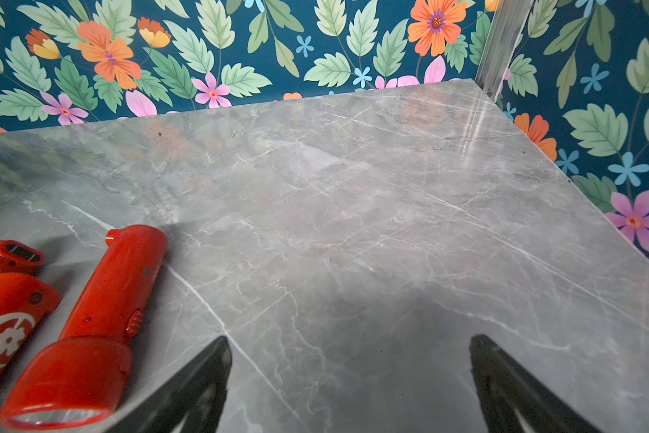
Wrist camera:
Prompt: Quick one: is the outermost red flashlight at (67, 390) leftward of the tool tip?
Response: yep

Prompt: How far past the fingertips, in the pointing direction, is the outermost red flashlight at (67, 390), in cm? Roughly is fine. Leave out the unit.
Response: 1

